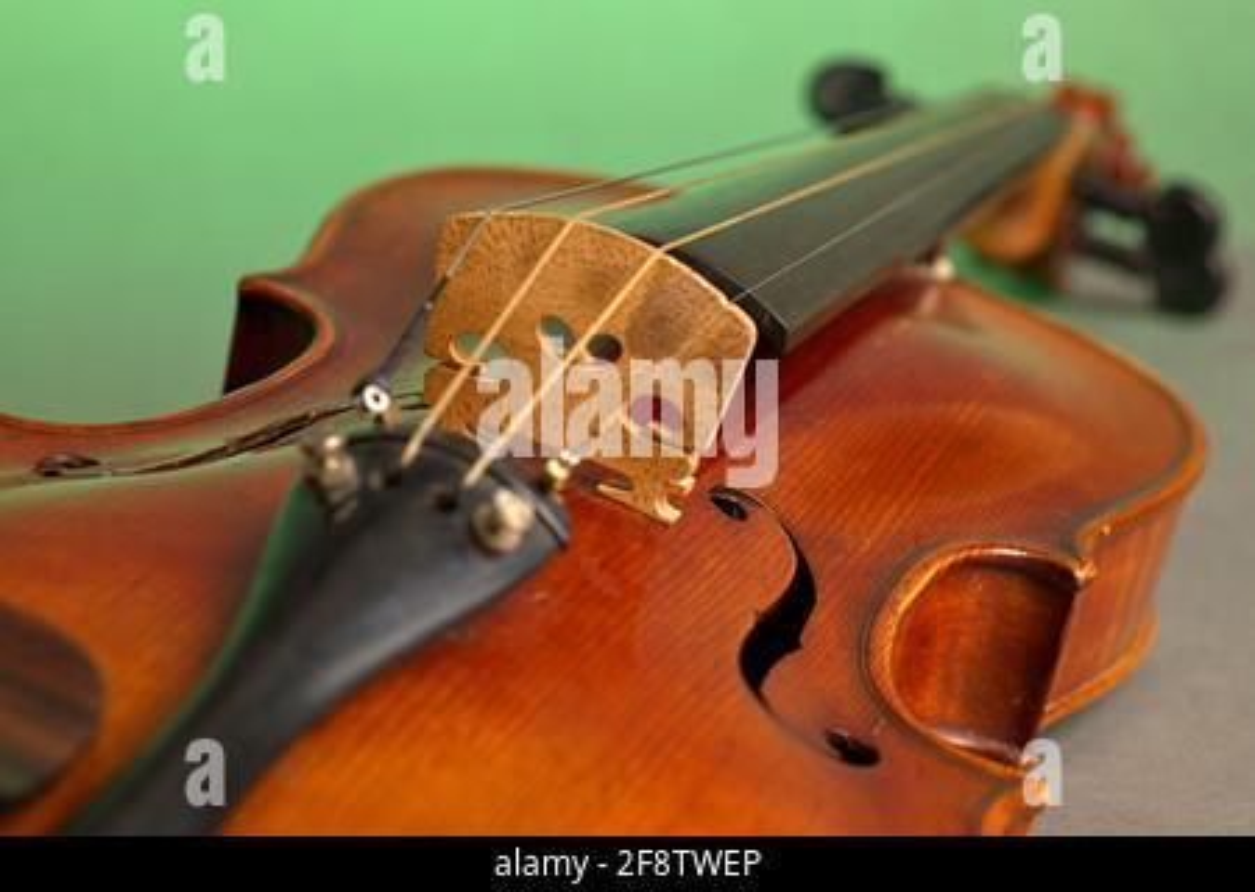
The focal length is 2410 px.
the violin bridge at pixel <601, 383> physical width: 44 mm.
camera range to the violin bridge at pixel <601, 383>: 330 mm.
